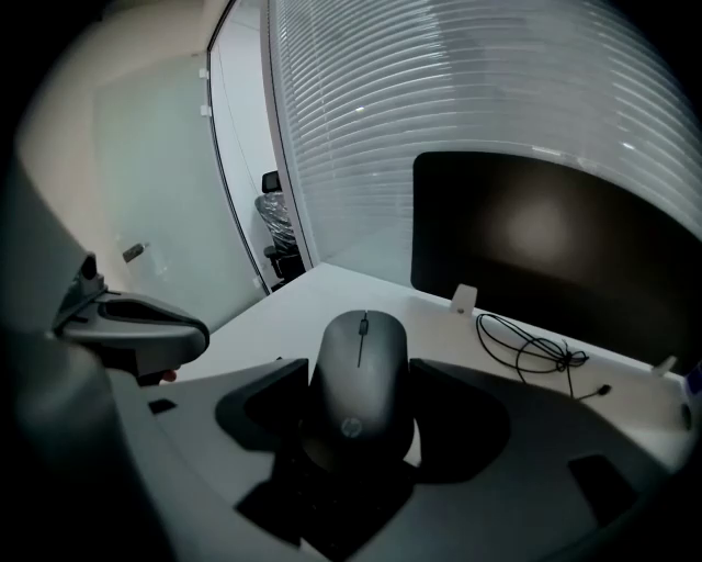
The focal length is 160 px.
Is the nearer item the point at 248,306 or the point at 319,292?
the point at 319,292

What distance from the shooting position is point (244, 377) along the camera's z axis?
56 millimetres

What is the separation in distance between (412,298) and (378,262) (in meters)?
0.116

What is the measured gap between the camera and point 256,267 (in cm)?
125.3

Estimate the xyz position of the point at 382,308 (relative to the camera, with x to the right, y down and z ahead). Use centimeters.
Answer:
(5.2, 5.5, 31.1)

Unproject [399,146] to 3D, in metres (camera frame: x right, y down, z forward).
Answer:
(0.078, -0.231, 0.236)

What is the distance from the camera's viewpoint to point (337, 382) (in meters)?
0.083

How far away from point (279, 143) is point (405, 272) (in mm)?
503

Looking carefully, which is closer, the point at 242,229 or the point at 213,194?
the point at 213,194

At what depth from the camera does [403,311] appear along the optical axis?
0.976 ft

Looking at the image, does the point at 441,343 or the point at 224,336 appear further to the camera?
the point at 224,336

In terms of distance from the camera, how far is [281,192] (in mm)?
1219

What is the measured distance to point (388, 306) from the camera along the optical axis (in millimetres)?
313

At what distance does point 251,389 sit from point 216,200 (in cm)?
138.9

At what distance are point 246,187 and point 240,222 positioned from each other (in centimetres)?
35.6

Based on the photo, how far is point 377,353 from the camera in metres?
0.096

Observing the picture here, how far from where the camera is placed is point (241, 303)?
124.5cm

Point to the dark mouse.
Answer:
[360,357]
